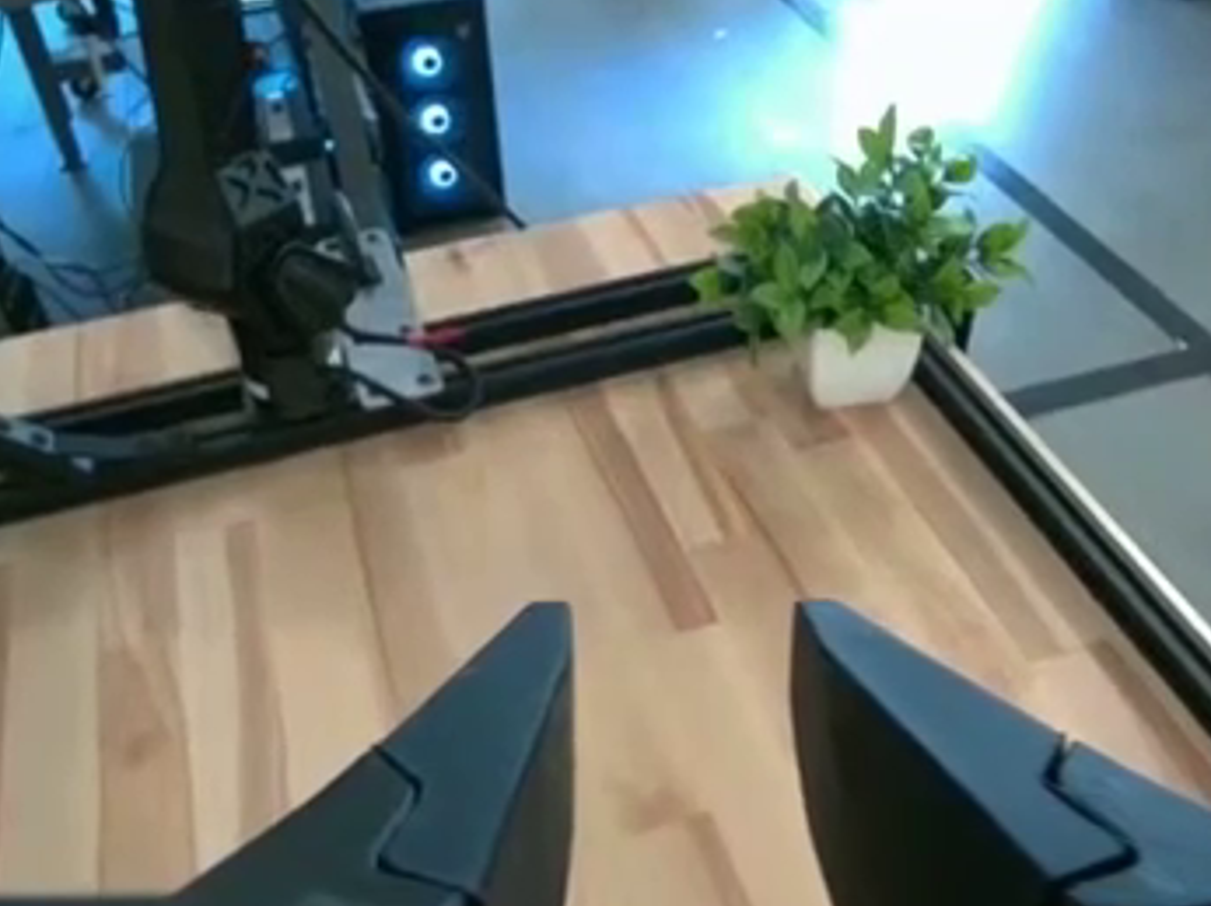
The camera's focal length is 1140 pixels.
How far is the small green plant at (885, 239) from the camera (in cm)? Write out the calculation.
Real span ≈ 15.4 cm
Opposite edges: (752, 342), (974, 171)
Span in the image = √((974 - 752)² + (342 - 171)²) = 280 px
Depth = focal length × real span / span in the image = 1140 × 15.4 / 280 = 62.7 cm
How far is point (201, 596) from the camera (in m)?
0.605
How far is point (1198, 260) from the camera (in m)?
2.245
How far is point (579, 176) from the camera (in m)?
2.572
